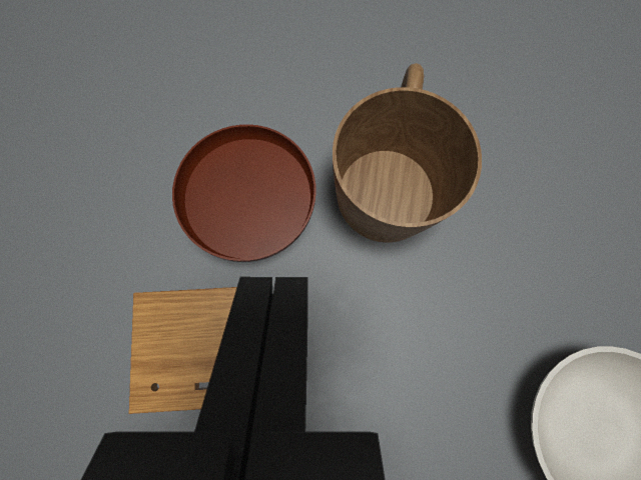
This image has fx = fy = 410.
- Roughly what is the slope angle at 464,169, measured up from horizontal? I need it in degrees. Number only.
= 85
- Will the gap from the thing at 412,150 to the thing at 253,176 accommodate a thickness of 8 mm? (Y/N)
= Y
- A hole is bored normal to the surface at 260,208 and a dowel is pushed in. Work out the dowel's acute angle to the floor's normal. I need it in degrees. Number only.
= 0
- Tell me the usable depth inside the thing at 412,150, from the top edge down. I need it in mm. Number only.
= 66
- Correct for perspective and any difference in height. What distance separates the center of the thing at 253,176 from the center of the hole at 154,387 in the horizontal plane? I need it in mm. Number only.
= 133
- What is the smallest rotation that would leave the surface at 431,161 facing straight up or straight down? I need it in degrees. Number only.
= 84
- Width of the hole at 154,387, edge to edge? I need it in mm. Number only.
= 5
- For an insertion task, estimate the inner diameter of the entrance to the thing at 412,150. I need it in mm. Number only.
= 76
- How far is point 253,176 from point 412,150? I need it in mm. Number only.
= 111
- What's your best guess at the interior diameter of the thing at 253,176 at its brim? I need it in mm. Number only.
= 91
